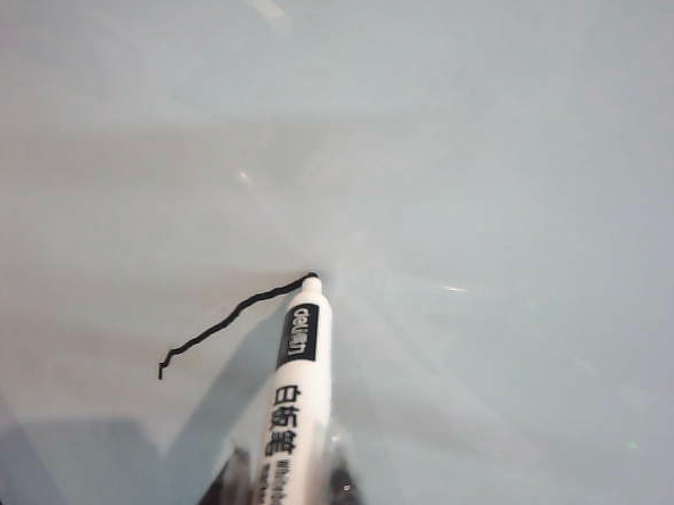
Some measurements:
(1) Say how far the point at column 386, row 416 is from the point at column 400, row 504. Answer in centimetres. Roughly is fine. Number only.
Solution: 3
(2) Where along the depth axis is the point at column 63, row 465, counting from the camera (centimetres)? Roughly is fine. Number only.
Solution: 29
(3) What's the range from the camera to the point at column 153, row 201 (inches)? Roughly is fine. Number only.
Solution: 9
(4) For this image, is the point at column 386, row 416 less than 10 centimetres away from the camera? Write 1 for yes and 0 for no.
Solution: 0
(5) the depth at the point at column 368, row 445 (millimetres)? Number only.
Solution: 192
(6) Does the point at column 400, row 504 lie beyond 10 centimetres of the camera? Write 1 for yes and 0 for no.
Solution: 1
